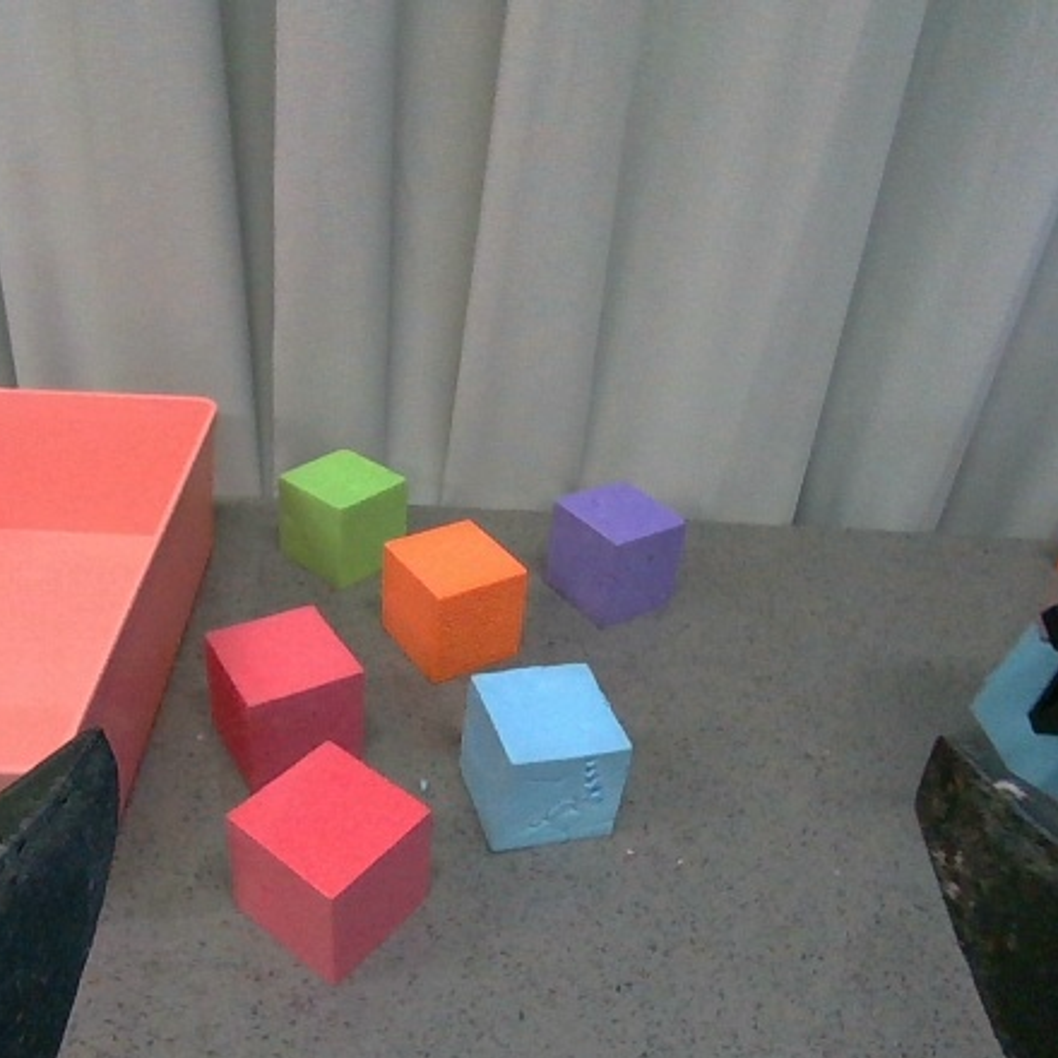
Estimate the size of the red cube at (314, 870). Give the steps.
Real size ≈ 8.0 cm
Opposite edges: (265, 930), (388, 782)
Apparent size = √((388 − 265)² + (930 − 782)²) = 192 px
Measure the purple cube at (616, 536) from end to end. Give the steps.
Real size ≈ 9.5 cm
Opposite edges: (607, 624), (623, 483)
Apparent size = √((623 − 607)² + (624 − 483)²) = 142 px
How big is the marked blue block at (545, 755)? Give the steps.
Real size ≈ 8.3 cm
Opposite edges: (533, 666), (558, 840)
Apparent size = √((558 − 533)² + (840 − 666)²) = 176 px
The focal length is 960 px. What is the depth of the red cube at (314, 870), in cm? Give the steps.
Distance = focal length × real size ÷ apparent size = 960 × 8.0 ÷ 192 = 40.0 cm
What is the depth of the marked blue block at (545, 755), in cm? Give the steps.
Distance = focal length × real size ÷ apparent size = 960 × 8.3 ÷ 176 = 45.3 cm
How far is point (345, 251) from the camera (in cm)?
61.3
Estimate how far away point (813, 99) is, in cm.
56.3
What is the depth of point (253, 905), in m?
0.402
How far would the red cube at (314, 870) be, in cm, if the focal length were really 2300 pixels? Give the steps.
Distance = focal length × real size ÷ apparent size = 2300 × 8.0 ÷ 192 = 95.8 cm
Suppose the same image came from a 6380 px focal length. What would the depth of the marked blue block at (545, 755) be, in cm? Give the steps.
Distance = focal length × real size ÷ apparent size = 6380 × 8.3 ÷ 176 = 300.9 cm
